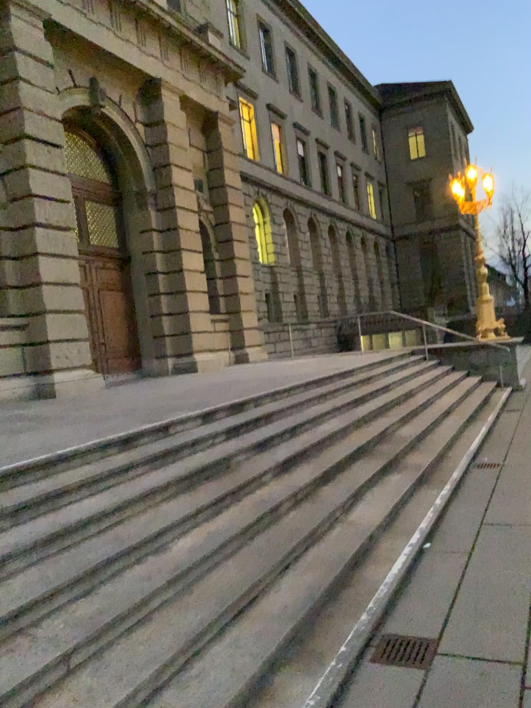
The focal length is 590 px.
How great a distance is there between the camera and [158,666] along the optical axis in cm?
256

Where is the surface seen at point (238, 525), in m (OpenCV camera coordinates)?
(-0.17, 1.18, 3.89)

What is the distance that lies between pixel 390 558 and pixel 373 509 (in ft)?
1.90

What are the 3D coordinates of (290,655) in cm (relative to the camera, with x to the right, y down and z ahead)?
(13, 156, 297)

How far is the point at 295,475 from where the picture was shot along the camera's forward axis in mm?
4832

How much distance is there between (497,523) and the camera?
15.9 ft

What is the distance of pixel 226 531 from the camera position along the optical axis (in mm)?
3791

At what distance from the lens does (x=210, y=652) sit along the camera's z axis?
277 centimetres

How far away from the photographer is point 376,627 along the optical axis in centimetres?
340

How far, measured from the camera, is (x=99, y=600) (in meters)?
2.95

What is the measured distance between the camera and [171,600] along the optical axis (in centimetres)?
312

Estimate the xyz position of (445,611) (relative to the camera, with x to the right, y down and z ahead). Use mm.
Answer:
(1082, 1584, 3521)

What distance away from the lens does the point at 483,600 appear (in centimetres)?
363

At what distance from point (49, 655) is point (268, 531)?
70.3 inches
